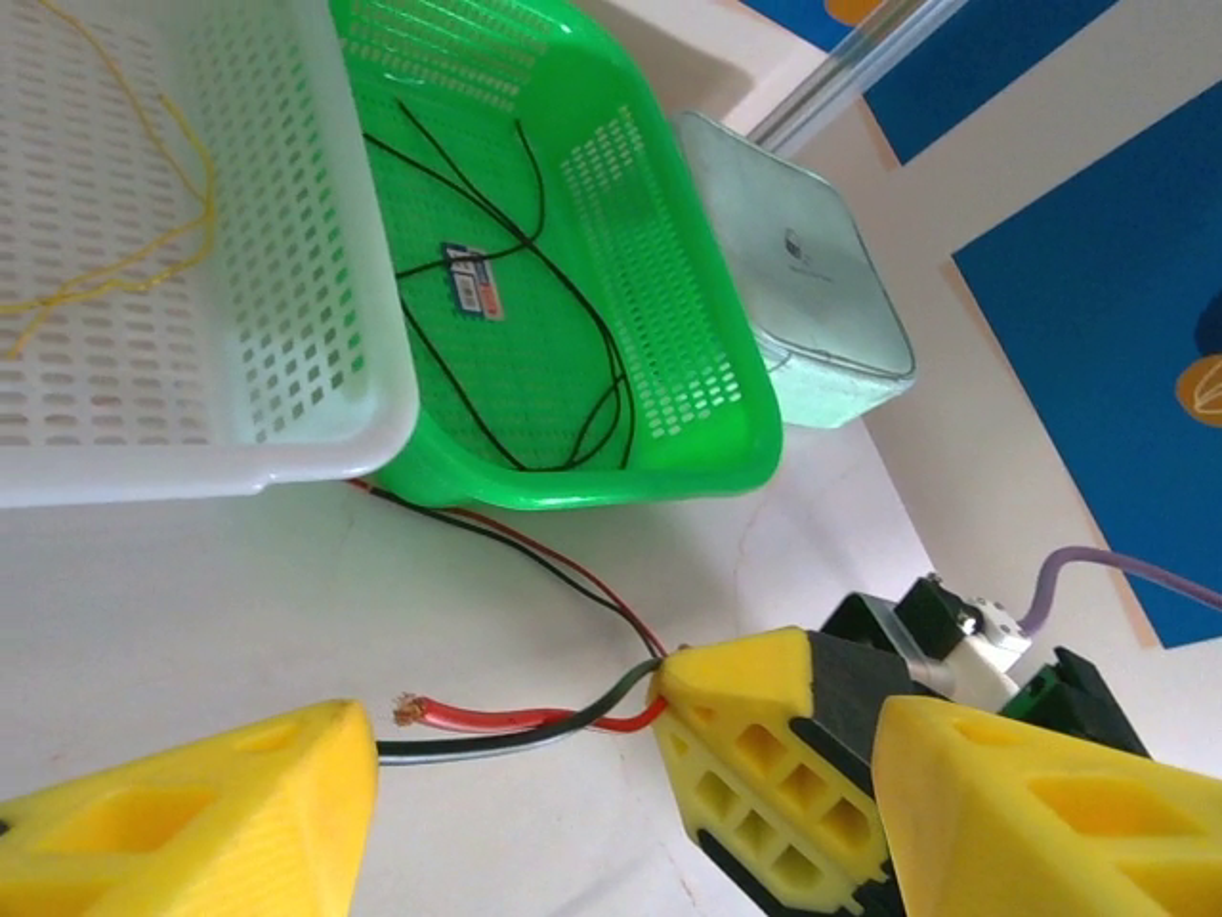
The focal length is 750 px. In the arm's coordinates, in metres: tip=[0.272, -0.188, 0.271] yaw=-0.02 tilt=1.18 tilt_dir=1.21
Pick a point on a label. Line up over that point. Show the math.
Label: at (478, 297)
Where the gripper would land: (161, 895)
Offset right in the picture: about 0.077 m
Offset up in the picture: about 0.332 m
Picture right, in the arm's axes = (cos(yaw), sin(yaw)) = (cos(-0.02), sin(-0.02)) = (1.000, -0.020)
Picture up, in the arm's axes = (-sin(yaw), cos(yaw)) = (0.020, 1.000)
Move = offset right * picture right + offset up * picture up = 0.077 * (1.000, -0.020) + 0.332 * (0.020, 1.000) = (0.084, 0.330) m
Goal = tip + move = (0.272, -0.188) + (0.084, 0.330) = (0.356, 0.142) m
Length of the move = sqrt(0.084^2 + 0.330^2) = 0.341 m
Lined up before moving (within 0.02 m)? 0.341 >= 0.02, so no
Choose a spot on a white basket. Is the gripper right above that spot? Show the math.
White basket: at (252, 373)
Where the gripper would land: (161, 895)
Offset right in the picture: about -0.031 m (as if seen from straight overhead; perspective puts the point's pixel right of the landing spot)
Offset up in the picture: about 0.200 m
Picture right, in the arm's axes = (cos(yaw), sin(yaw)) = (cos(-0.02), sin(-0.02)) = (1.000, -0.020)
Picture up, in the arm's axes = (-sin(yaw), cos(yaw)) = (0.020, 1.000)
Move = offset right * picture right + offset up * picture up = -0.031 * (1.000, -0.020) + 0.200 * (0.020, 1.000) = (-0.027, 0.201) m
Goal = tip + move = (0.272, -0.188) + (-0.027, 0.201) = (0.245, 0.013) m
Length of the move = sqrt((-0.027)^2 + 0.201^2) = 0.203 m
Lined up (within 0.02 m)? 0.203 >= 0.02, so no
